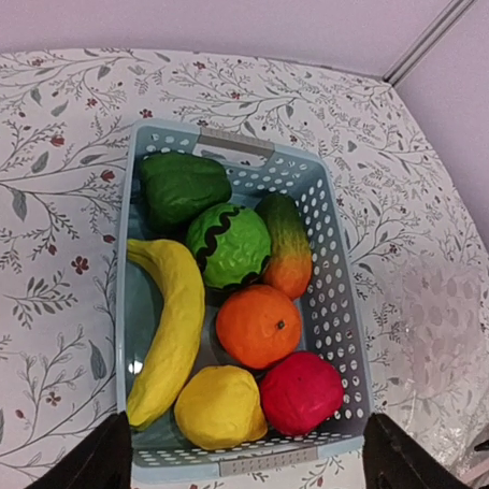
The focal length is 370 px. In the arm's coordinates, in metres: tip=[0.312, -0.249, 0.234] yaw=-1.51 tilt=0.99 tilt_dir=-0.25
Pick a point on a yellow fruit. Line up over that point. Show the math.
Yellow fruit: pixel (218, 412)
Going straight down, the gripper lands at: (145, 424)
Offset right in the picture ≈ 0.050 m
Offset up in the picture ≈ 0.012 m
Picture right, in the arm's axes = (cos(yaw), sin(yaw)) = (cos(-1.51), sin(-1.51)) = (0.061, -0.998)
Picture up, in the arm's axes = (-sin(yaw), cos(yaw)) = (0.998, 0.061)
Move = offset right · picture right + offset up · picture up = 0.050 · (0.061, -0.998) + 0.012 · (0.998, 0.061) = (0.015, -0.049) m
New position = tip + move = (0.312, -0.249) + (0.015, -0.049) = (0.327, -0.298) m
Length of the move = √(0.015² + (-0.049)²) = 0.051 m
Lined up before moving (within 0.02 m)? 0.051 ≥ 0.02, so no
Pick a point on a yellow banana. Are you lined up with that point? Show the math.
Yellow banana: pixel (166, 259)
Going straight down, the gripper lands at: (145, 424)
Offset right in the picture ≈ 0.004 m
Offset up in the picture ≈ 0.128 m
Picture right, in the arm's axes = (cos(yaw), sin(yaw)) = (cos(-1.51), sin(-1.51)) = (0.061, -0.998)
Picture up, in the arm's axes = (-sin(yaw), cos(yaw)) = (0.998, 0.061)
Move = offset right · picture right + offset up · picture up = 0.004 · (0.061, -0.998) + 0.128 · (0.998, 0.061) = (0.128, 0.004) m
New position = tip + move = (0.312, -0.249) + (0.128, 0.004) = (0.440, -0.245) m
Length of the move = √(0.128² + 0.004²) = 0.128 m
Lined up (within 0.02 m)? 0.128 ≥ 0.02, so no
